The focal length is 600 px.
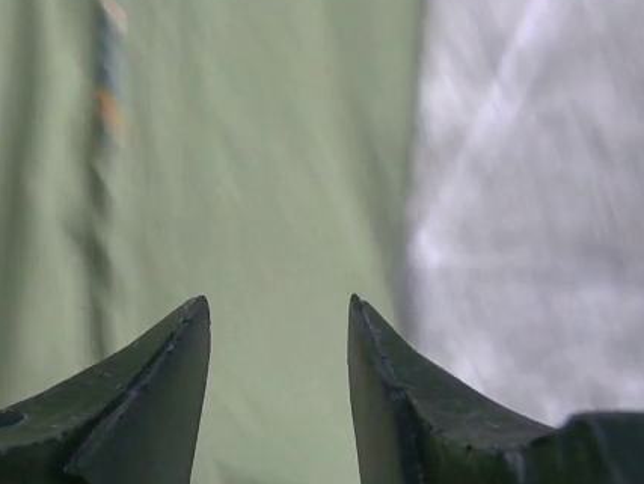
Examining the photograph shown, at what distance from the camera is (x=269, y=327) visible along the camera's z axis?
0.851 feet

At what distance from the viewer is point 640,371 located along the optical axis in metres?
0.219

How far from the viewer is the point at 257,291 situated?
25.8 cm

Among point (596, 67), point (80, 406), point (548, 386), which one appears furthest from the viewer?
point (548, 386)

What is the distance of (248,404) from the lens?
10.63 inches

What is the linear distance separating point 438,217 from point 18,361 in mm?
231

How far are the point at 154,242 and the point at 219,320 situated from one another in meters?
0.047

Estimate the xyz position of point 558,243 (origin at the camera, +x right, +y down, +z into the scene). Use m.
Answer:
(0.086, 0.001, 0.219)

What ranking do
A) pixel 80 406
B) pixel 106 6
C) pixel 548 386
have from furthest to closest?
pixel 106 6 > pixel 548 386 > pixel 80 406

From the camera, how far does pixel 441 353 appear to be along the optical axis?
240 mm

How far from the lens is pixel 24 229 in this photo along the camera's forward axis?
0.288 m

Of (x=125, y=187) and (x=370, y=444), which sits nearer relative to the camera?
(x=370, y=444)

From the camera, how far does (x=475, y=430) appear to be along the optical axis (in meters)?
0.070

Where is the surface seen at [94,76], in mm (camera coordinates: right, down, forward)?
(-102, -74, 260)

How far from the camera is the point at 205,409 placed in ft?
0.911

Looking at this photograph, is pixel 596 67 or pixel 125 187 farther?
pixel 125 187

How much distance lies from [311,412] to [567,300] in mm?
116

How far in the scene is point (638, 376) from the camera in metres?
0.220

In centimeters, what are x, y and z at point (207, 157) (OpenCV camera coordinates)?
(-4.9, -3.6, 25.2)

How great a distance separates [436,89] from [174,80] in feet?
0.361

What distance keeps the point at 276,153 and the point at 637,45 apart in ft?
0.439

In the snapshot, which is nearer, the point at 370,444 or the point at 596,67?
the point at 370,444

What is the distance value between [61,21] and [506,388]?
0.809ft
